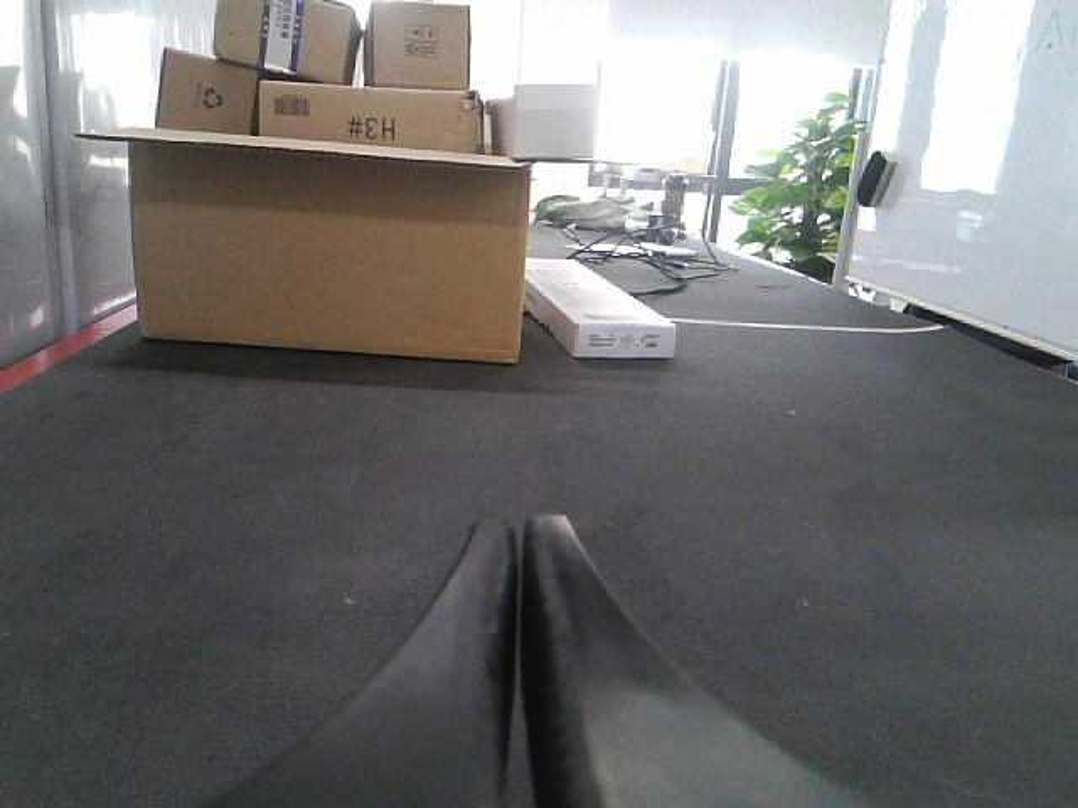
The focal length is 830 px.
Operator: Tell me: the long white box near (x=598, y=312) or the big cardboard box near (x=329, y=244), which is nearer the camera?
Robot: I'd say the big cardboard box.
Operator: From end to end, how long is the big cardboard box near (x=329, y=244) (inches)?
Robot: 17.4 in, roughly.
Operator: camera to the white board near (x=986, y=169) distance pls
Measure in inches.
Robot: It's about 54.9 in away.
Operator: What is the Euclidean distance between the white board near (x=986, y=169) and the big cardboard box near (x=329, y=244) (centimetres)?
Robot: They're about 110.6 cm apart.
